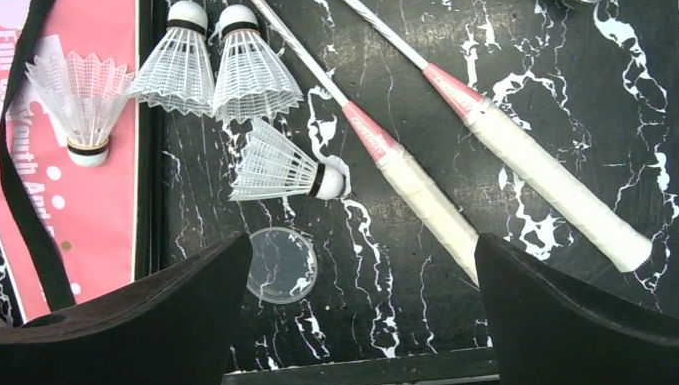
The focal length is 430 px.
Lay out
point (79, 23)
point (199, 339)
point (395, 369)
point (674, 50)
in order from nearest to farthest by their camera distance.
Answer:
point (199, 339)
point (674, 50)
point (79, 23)
point (395, 369)

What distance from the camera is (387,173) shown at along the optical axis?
1.010 feet

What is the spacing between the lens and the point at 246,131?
1.124 feet

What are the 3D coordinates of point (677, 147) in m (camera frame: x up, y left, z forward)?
(0.033, -0.245, 0.295)

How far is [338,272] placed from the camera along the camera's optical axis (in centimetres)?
35.8

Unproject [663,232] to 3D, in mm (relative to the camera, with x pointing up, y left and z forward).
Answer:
(-31, -246, 310)

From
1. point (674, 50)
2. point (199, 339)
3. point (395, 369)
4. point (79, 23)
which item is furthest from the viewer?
point (395, 369)

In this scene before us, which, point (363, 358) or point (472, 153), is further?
point (363, 358)

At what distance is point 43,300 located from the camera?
1.260ft

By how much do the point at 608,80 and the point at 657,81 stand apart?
3.4cm

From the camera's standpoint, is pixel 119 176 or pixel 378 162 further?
pixel 119 176

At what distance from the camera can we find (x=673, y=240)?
0.310m

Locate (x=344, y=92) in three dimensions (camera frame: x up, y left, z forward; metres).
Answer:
(0.075, -0.004, 0.324)

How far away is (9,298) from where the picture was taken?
16.33 inches

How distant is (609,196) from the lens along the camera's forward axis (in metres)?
0.310

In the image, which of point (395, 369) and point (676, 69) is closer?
point (676, 69)

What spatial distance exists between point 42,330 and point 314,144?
0.900ft

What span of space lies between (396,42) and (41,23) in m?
0.264

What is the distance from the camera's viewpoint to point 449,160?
1.060 feet

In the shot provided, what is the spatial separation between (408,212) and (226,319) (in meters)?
0.226

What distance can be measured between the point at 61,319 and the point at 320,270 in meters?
0.287

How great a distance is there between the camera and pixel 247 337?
386 mm

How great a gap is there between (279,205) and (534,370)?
27.3 centimetres
